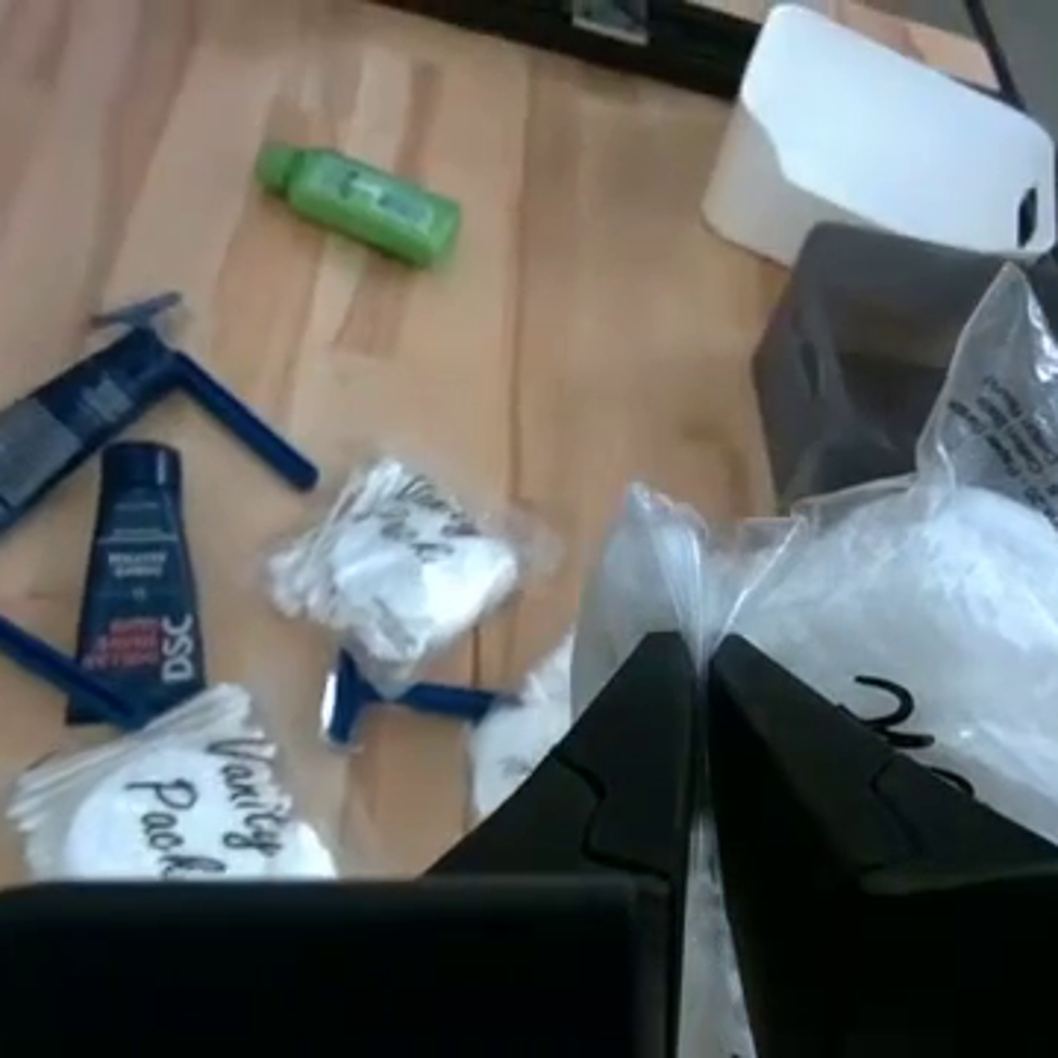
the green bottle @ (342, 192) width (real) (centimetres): 3.5
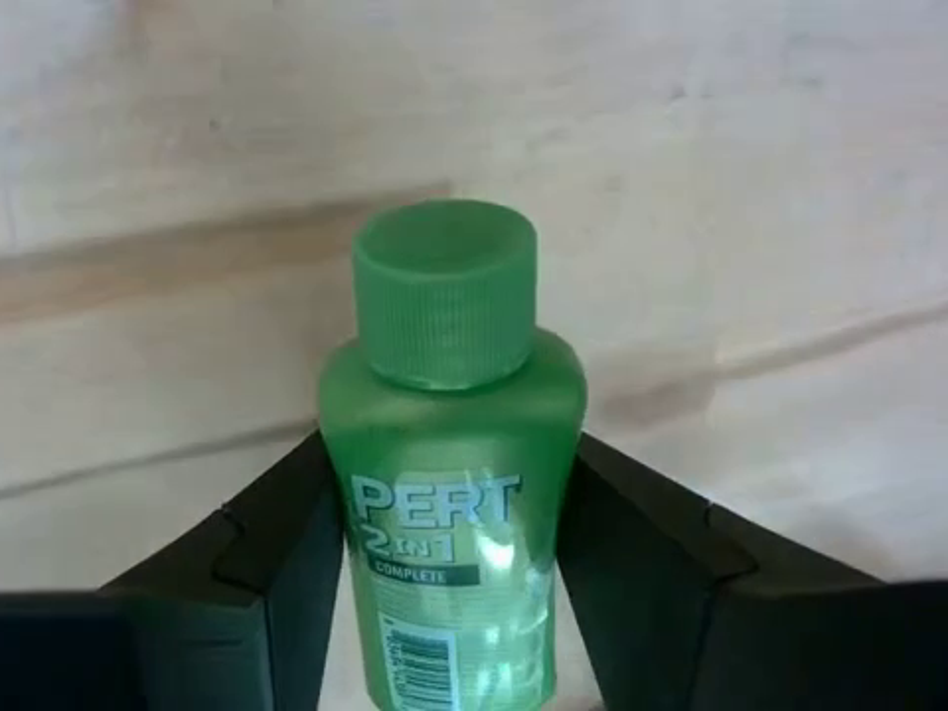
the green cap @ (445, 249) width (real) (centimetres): 2.3
